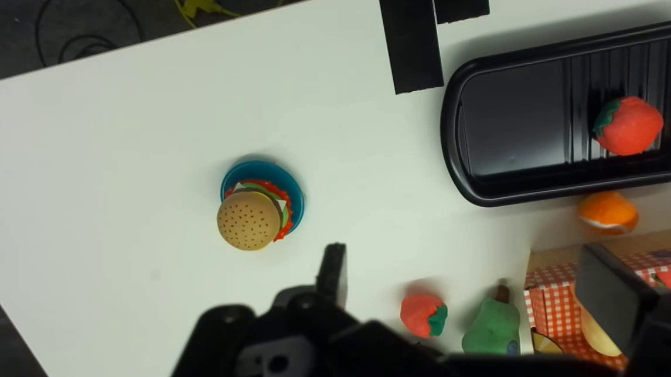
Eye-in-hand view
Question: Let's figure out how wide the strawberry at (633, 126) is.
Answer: Edge to edge, the strawberry at (633, 126) spans 5.7 centimeters.

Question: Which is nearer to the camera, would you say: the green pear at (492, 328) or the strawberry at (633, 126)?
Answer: Of the two, the green pear at (492, 328) and the strawberry at (633, 126), the one nearest the camera is the strawberry.

